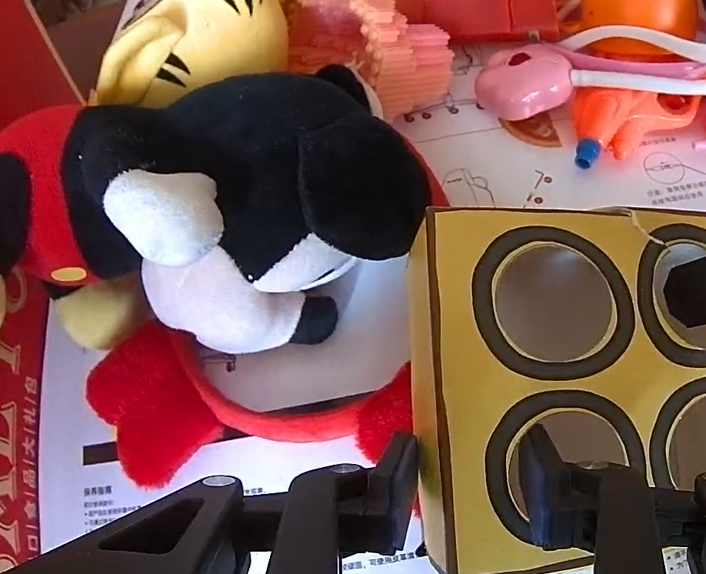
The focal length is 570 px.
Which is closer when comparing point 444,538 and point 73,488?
point 444,538

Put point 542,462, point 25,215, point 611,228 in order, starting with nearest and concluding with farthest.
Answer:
point 542,462
point 611,228
point 25,215

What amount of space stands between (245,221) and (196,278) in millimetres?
27

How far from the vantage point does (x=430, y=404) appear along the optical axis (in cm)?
13.2

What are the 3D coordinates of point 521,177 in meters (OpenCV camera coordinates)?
(0.080, -0.054, 0.268)

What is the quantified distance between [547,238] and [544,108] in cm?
15.8

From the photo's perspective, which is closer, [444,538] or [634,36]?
[444,538]

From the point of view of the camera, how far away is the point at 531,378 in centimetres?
12.8

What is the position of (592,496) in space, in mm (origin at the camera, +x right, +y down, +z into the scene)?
(41, 37, 91)

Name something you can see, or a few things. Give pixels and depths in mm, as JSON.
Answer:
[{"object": "yellow box", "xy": [595, 392], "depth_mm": 127}, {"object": "pink block toy", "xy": [357, 38], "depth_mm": 268}, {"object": "tiger plush", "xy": [203, 23], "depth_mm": 234}]

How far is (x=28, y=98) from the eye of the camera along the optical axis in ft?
0.938

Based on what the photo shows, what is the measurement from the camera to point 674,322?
0.131m

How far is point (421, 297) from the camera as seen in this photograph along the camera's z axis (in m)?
0.148

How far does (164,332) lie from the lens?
9.21 inches

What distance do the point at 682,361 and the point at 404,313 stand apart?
13.1 cm

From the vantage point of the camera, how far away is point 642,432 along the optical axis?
0.124m

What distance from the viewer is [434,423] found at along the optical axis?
13.0 centimetres

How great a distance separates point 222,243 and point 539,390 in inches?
4.50
